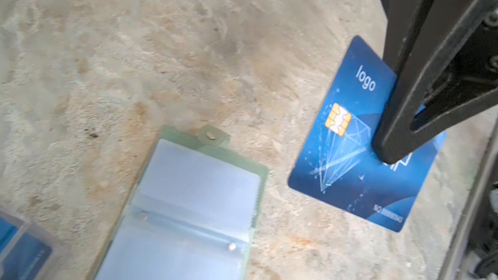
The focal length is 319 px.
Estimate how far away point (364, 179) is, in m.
0.131
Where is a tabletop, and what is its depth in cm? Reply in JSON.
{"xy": [186, 16], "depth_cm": 36.1}
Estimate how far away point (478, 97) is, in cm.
13.9
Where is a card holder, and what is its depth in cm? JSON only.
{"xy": [182, 233], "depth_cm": 24.8}
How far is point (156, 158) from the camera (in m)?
0.267
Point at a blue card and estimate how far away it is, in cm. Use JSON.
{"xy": [344, 159], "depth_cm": 12.1}
